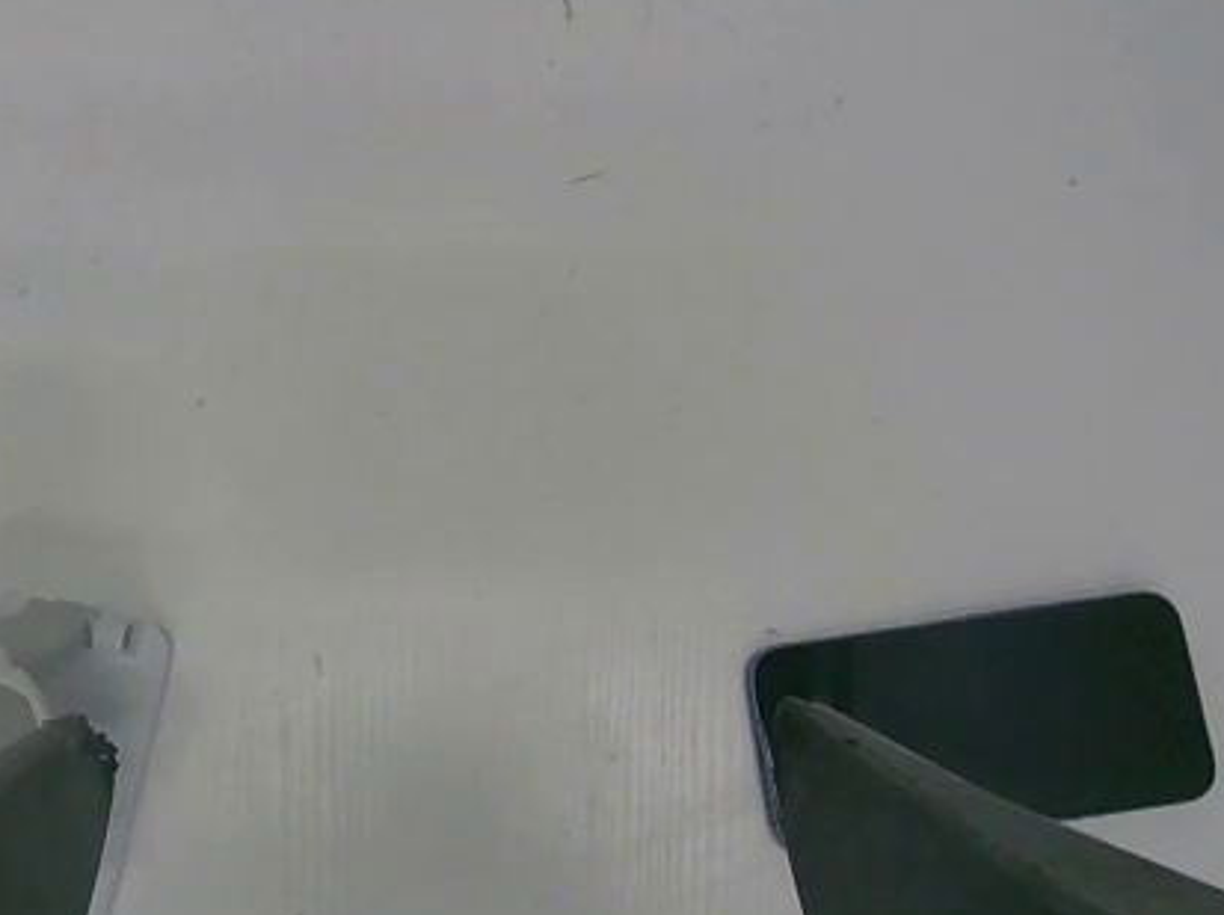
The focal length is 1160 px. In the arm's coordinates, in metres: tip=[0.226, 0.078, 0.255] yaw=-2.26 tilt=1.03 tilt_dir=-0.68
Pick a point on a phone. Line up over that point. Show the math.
Phone: at (1059, 709)
Where the gripper would land: (452, 753)
Gap right in the image ≈ 0.200 m
Gap up in the image ≈ 0.015 m
Image right, in the arm's axes = (cos(yaw), sin(yaw)) = (cos(-2.26), sin(-2.26)) = (-0.636, -0.772)
Image up, in the arm's axes = (-sin(yaw), cos(yaw)) = (0.772, -0.636)
Move = gap right * image right + gap up * image up = 0.200 * (-0.636, -0.772) + 0.015 * (0.772, -0.636) = (-0.116, -0.164) m
Goal = tip + move = (0.226, 0.078) + (-0.116, -0.164) = (0.110, -0.086) m
Length of the move = sqrt((-0.116)^2 + (-0.164)^2) = 0.201 m
Lined up already (within 0.02 m)? 0.201 >= 0.02, so no
